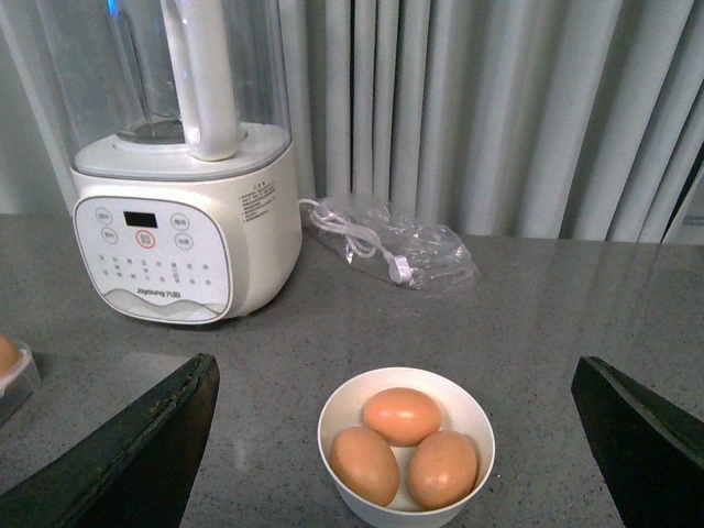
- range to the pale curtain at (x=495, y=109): 57.4 centimeters
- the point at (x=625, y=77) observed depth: 55.1 centimeters
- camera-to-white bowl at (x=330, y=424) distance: 31.5 centimeters
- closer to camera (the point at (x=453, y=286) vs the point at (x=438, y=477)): the point at (x=438, y=477)
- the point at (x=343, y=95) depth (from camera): 56.9 centimeters
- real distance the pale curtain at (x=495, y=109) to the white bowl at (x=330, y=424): 46.1 centimeters
